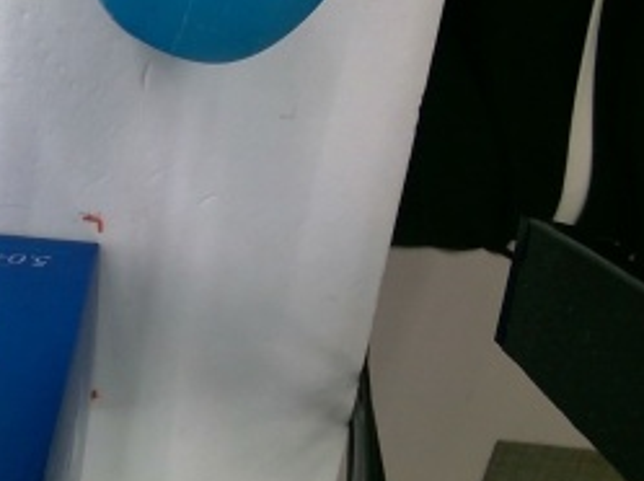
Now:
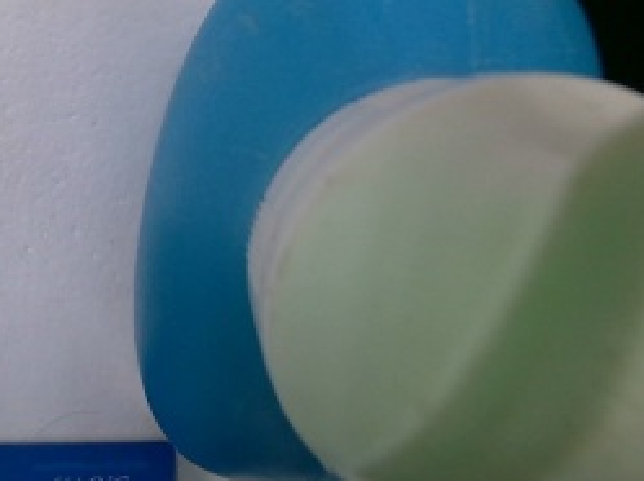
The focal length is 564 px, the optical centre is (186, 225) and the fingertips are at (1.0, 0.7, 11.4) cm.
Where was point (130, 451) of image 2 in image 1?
[54, 243]
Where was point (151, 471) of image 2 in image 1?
[72, 257]
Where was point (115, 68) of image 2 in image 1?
out of view
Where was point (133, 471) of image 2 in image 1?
[55, 254]
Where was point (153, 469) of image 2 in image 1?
[75, 256]
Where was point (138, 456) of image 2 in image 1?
[62, 246]
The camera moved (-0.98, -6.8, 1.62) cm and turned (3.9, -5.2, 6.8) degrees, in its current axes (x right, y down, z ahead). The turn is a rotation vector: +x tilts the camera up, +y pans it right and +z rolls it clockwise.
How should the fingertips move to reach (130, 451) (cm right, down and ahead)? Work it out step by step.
Match in image 1: (54, 243)
Lens distortion: small
With the camera's turn undone = (54, 243) rotated by (-3.9, 5.2, -6.8) degrees = (112, 293)
Parallax in y = 293 - 451 = -158 px
Pixels from centre = 293 - 225 = 68 px
Depth = (focal length · move down - pixels from centre · move ahead) / parallax = (564 · (-6.8) - 68 · 1.62) / (-158) = (-3835.2 - 110.16) / (-158) = -3945.36 / (-158) = 25.0 cm
Right of the camera = (x - centre x) · depth / focal length = (130 - 186) · 25.0 / 564 = -2.5 cm
Down from the camera = (y - centre y) · depth / focal length = (451 - 225) · 25.0 / 564 = 10.0 cm
From the fingertips = (right, down, depth) - fingertips = (-2.5, 10.0, 25.0) - (1.0, 0.7, 11.4) = (-3.5, 9.3, 13.6) cm
If I closed now, would that point be between the fingertips? no
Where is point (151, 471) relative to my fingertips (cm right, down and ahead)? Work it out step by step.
Match in image 1: (72, 257)
Lens distortion: small
With the camera's turn undone = (72, 257) rotated by (-3.9, 5.2, -6.8) degrees = (131, 305)
Parallax in y = 305 - 471 = -166 px
Pixels from centre = 305 - 225 = 80 px
Depth = (focal length · move down - pixels from centre · move ahead) / parallax = (564 · (-6.8) - 80 · 1.62) / (-166) = (-3835.2 - 129.6) / (-166) = -3964.8 / (-166) = 23.9 cm
Right of the camera = (x - centre x) · depth / focal length = (151 - 186) · 23.9 / 564 = -1.5 cm
Down from the camera = (y - centre y) · depth / focal length = (471 - 225) · 23.9 / 564 = 10.4 cm
From the fingertips = (right, down, depth) - fingertips = (-1.5, 10.4, 23.9) - (1.0, 0.7, 11.4) = (-2.5, 9.7, 12.5) cm
If I closed now, would that point be between the fingertips? no
